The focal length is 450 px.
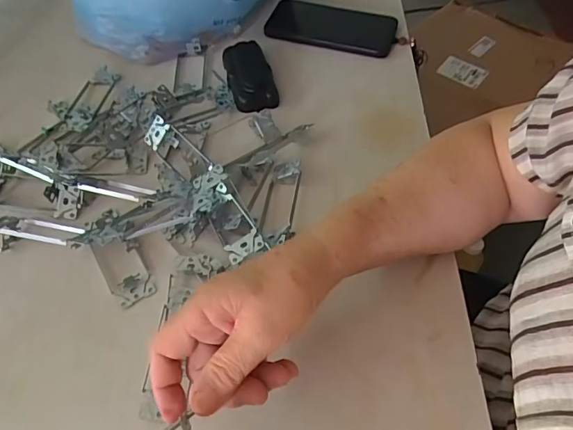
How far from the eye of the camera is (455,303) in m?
0.39

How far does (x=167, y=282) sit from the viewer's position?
0.40 m

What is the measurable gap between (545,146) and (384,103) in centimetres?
22.0

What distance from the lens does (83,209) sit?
44.5cm

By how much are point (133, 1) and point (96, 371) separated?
40.4 centimetres

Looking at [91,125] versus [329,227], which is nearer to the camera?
[329,227]

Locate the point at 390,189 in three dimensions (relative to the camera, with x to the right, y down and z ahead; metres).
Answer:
(0.083, -0.020, 0.356)

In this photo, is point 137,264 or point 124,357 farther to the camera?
point 137,264

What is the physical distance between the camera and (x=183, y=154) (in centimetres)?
46.0

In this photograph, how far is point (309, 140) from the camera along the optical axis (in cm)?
48.6

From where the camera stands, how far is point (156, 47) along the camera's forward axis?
0.56 meters

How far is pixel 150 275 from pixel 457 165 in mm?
287

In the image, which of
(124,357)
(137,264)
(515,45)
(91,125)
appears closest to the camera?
(124,357)

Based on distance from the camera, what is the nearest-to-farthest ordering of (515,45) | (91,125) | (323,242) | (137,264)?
(323,242), (137,264), (91,125), (515,45)

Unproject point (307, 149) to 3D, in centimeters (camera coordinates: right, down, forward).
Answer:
(2.2, -6.9, 47.5)

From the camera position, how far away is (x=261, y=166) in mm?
461

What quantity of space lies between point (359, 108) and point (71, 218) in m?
0.33

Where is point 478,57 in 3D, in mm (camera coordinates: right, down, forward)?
(472, -388, 1099)

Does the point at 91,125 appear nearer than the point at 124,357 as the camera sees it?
No

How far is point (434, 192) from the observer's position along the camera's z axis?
36.3 centimetres

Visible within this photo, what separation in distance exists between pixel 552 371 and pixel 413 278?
0.15 m

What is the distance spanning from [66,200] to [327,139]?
275mm

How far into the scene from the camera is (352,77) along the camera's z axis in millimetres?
549
